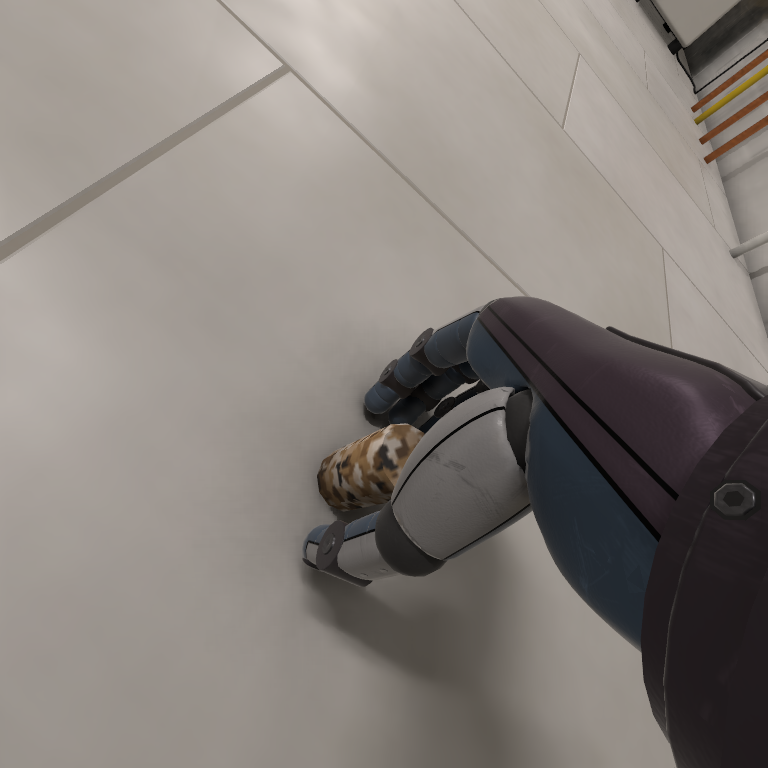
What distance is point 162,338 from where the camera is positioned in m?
0.141

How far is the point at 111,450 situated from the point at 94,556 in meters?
0.029

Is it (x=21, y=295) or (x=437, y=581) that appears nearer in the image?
(x=21, y=295)

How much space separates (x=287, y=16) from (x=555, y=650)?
375 millimetres

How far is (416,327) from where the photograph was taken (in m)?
0.214

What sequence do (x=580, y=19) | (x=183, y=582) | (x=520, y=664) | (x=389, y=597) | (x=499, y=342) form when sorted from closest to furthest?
(x=499, y=342)
(x=183, y=582)
(x=389, y=597)
(x=520, y=664)
(x=580, y=19)

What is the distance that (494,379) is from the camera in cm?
9.4

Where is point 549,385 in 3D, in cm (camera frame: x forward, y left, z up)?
(7.1, -2.9, 0.0)

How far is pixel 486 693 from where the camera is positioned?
16.3 centimetres

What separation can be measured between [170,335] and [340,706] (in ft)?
0.447

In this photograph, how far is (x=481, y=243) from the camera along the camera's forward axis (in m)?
0.279

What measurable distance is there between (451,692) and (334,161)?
25.4cm

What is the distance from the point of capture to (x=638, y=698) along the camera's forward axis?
211 mm

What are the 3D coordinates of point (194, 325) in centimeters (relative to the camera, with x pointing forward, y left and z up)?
(14.9, 6.9, 2.1)

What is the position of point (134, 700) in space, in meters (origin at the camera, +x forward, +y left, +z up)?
(0.106, 0.065, -0.082)

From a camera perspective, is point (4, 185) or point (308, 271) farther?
point (308, 271)

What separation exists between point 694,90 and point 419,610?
1861 mm

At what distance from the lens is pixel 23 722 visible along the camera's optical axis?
0.310ft

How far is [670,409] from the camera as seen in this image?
5.4 centimetres

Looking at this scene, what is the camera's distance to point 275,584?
0.134 meters

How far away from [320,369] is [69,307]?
0.283 ft

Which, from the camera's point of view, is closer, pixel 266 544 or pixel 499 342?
pixel 499 342

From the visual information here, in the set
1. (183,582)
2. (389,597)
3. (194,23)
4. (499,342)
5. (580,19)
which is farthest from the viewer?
(580,19)
